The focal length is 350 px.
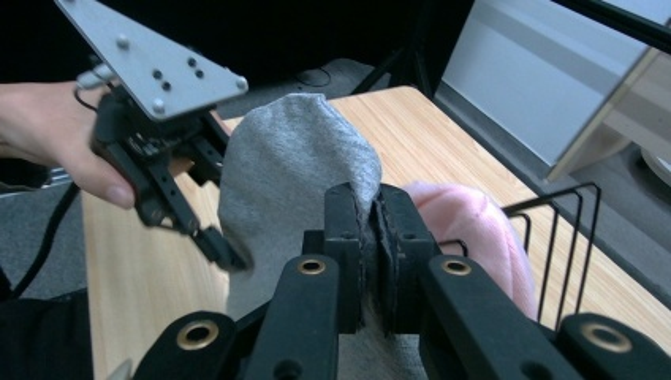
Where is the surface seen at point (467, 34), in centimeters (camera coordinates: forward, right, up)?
(163.1, 63.3, 74.2)

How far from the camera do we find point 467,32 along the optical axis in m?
1.629

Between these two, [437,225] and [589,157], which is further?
[589,157]

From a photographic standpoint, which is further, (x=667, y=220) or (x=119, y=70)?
(x=667, y=220)

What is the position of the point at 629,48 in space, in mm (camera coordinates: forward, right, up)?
(1111, 956, 460)

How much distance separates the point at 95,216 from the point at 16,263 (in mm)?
872

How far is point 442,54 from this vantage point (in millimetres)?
1480

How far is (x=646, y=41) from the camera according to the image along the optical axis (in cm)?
83.7

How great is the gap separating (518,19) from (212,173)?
1.575 meters

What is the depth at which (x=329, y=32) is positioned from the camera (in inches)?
64.09

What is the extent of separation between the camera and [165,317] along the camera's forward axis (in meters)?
0.345

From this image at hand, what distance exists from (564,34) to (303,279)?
5.194 ft

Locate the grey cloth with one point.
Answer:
[293,159]

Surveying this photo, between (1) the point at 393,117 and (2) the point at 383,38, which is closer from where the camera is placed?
(1) the point at 393,117

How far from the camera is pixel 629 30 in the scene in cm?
85.7

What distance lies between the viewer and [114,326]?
0.333 metres

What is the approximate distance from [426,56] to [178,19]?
3.395 ft

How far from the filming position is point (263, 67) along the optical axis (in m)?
1.603
